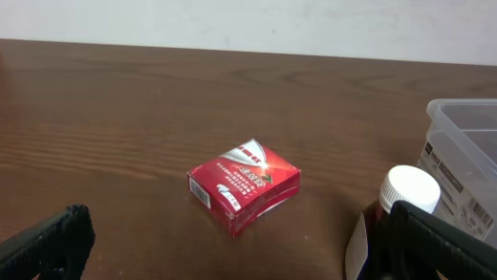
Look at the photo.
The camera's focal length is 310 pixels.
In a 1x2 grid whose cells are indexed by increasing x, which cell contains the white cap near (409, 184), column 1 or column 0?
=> Column 1.
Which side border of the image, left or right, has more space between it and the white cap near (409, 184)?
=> Left.
